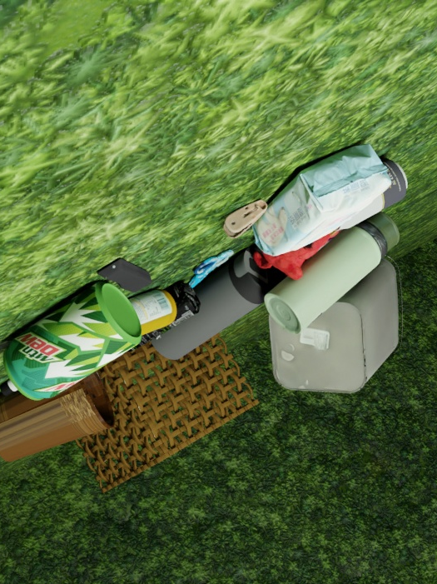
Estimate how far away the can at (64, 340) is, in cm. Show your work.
Opposite edges: (8, 382), (132, 305)
Actual span across the view ≈ 16.7 cm
Span in pixels = √((132 - 8)² + (382 - 305)²) = 146 px
Focal length ≈ 760 px
Depth = focal length × actual span / span in pixels = 760 × 16.7 / 146 = 86.9 cm
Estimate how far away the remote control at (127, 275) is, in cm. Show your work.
Opposite edges: (107, 264), (147, 285)
Actual span across the view ≈ 5.2 cm
Span in pixels = √((147 - 107)² + (285 - 264)²) = 45 px
Depth = focal length × actual span / span in pixels = 760 × 5.2 / 45 = 87.8 cm
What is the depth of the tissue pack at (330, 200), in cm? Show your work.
Opposite edges: (253, 233), (386, 167)
Actual span across the view ≈ 18.2 cm
Span in pixels = √((386 - 253)² + (233 - 167)²) = 148 px
Depth = focal length × actual span / span in pixels = 760 × 18.2 / 148 = 93.5 cm
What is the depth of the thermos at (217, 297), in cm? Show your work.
Opposite edges: (164, 357), (270, 270)
Actual span across the view ≈ 21.9 cm
Span in pixels = √((270 - 164)² + (357 - 270)²) = 137 px
Depth = focal length × actual span / span in pixels = 760 × 21.9 / 137 = 121.5 cm
